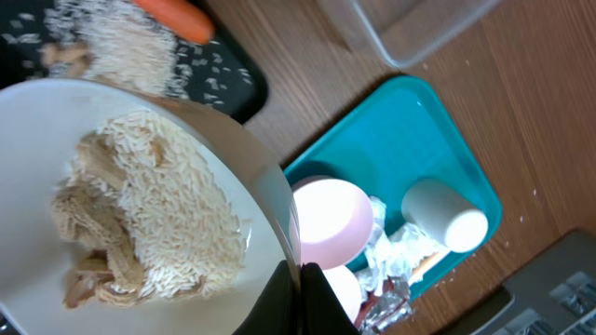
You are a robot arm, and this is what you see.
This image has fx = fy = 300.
(1) Can you tell whether the white cup at (435, 208) is broader than 4 cm? Yes or no?
Solution: Yes.
(2) Which one is less deep in the scene, the pink bowl at (333, 208) or the black tray? Reply in plain English.
Solution: The black tray sits closer.
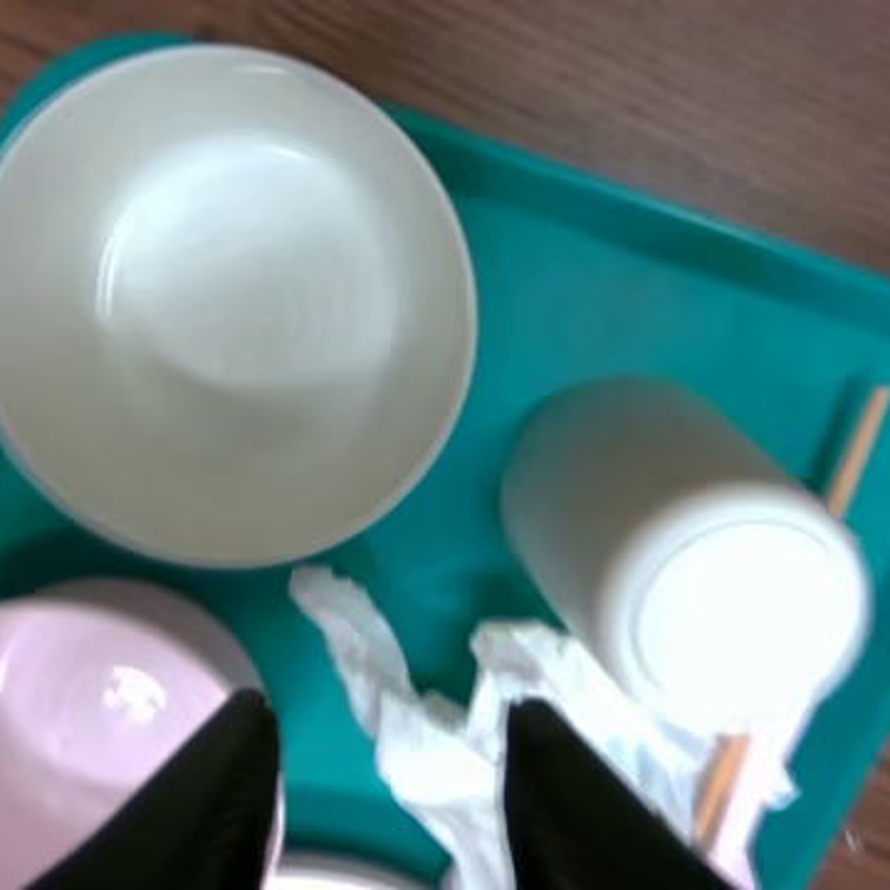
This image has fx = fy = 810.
(3) Can you tell whether the white bowl at (218, 312) is broader than 9 cm? Yes or no?
Solution: Yes.
(4) Which one is less deep in the scene, the pink bowl at (48, 695) or the white bowl at (218, 312)? Reply in plain English.
Solution: The white bowl sits closer.
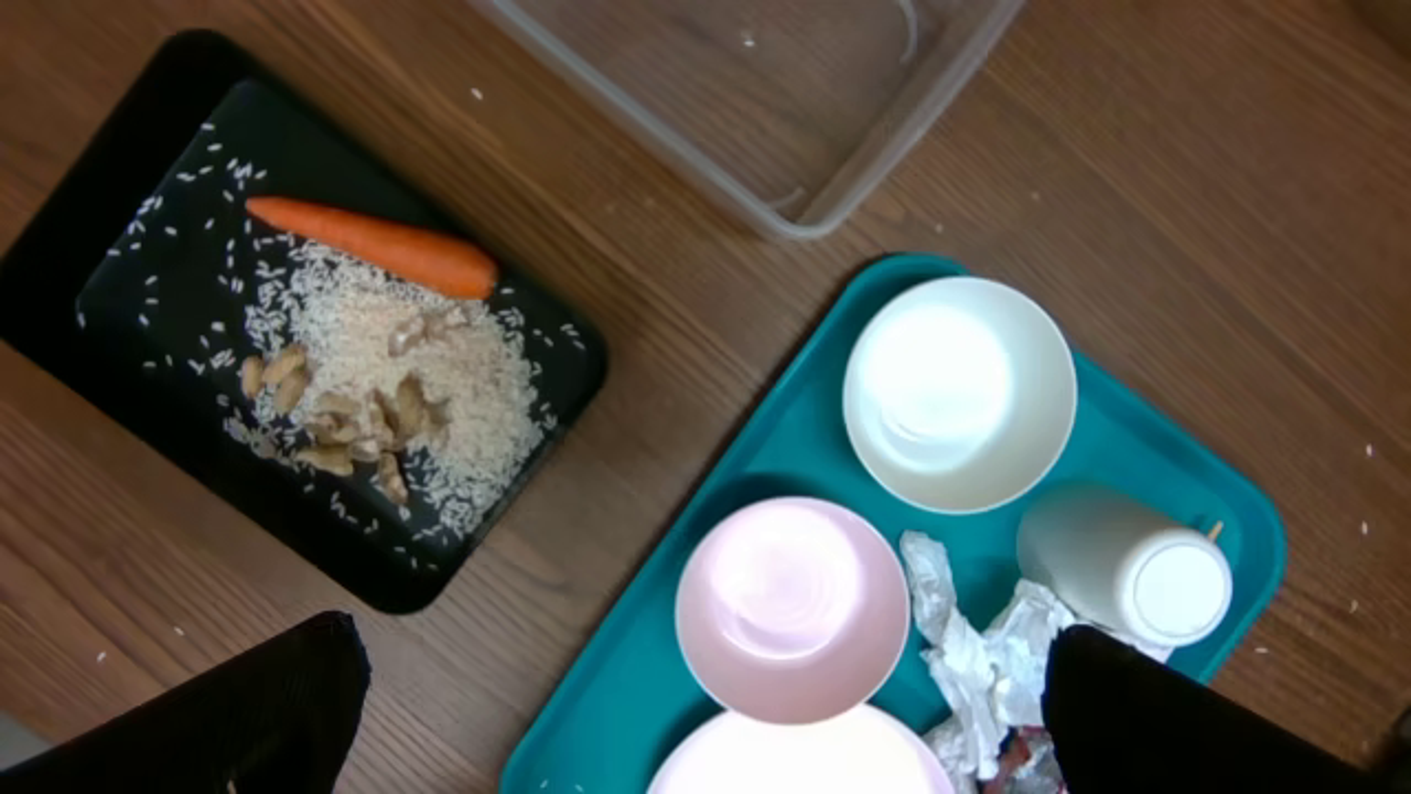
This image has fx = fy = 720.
(5) Which one is less deep in the scene, the white bowl at (962, 376) or the white cup at (1134, 570)? Reply in plain English.
Solution: The white cup sits closer.
